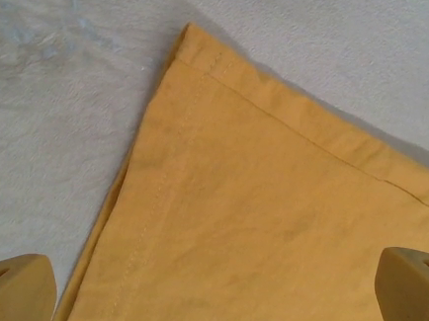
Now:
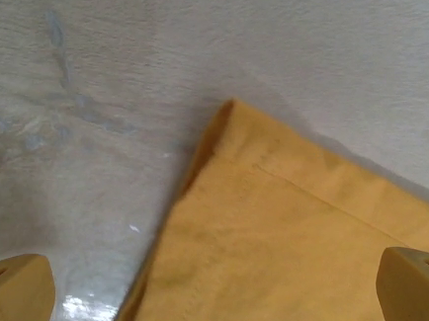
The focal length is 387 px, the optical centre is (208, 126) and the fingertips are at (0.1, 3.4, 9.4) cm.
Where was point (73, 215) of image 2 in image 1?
[75, 110]
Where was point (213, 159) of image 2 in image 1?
[174, 61]
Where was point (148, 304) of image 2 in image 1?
[130, 179]
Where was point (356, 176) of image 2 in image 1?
[284, 90]
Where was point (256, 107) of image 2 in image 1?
[206, 31]
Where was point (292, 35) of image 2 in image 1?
out of view
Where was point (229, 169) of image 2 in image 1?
[187, 72]
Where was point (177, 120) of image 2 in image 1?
[150, 43]
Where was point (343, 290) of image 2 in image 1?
[282, 188]
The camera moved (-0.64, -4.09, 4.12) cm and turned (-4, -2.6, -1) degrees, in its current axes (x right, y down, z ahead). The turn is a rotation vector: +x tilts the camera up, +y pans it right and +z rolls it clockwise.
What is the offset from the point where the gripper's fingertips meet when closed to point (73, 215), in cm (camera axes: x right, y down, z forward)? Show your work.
In image 1: (75, 110)
Lens distortion: small
Without the rotation = (75, 110) rotated by (4, 2.6, 1) degrees = (94, 81)
Shift in y = 81 - 215 = -134 px
Pixels from centre = 81 - 126 = -45 px
Depth = (focal length * move down - pixels from centre * move ahead) / shift = (387 * (-4.09) - (-45) * 4.12) / (-134) = (-1582.83 - (-185.4)) / (-134) = -1397.43 / (-134) = 10.4 cm
Right of the camera = (x - centre x) * depth / focal length = (73 - 208) * 10.4 / 387 = -3.6 cm
Down from the camera = (y - centre y) * depth / focal length = (215 - 126) * 10.4 / 387 = 2.4 cm
From the fingertips = (right, down, depth) - fingertips = (-3.6, 2.4, 10.4) - (0.1, 3.4, 9.4) = (-3.7, -1.0, 1.0) cm
Is that point where the fingertips would close? maybe
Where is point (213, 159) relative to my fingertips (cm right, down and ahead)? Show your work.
In image 1: (174, 61)
Lens distortion: small
Without the rotation = (174, 61) rotated by (4, 2.6, 1) degrees = (193, 33)
Shift in y = 33 - 159 = -126 px
Pixels from centre = 33 - 126 = -93 px
Depth = (focal length * move down - pixels from centre * move ahead) / shift = (387 * (-4.09) - (-93) * 4.12) / (-126) = (-1582.83 - (-383.16)) / (-126) = -1199.67 / (-126) = 9.5 cm
Right of the camera = (x - centre x) * depth / focal length = (213 - 208) * 9.5 / 387 = 0.1 cm
Down from the camera = (y - centre y) * depth / focal length = (159 - 126) * 9.5 / 387 = 0.8 cm
From the fingertips = (right, down, depth) - fingertips = (0.1, 0.8, 9.5) - (0.1, 3.4, 9.4) = (0.0, -2.6, 0.1) cm
Is that point where the fingertips would close? no
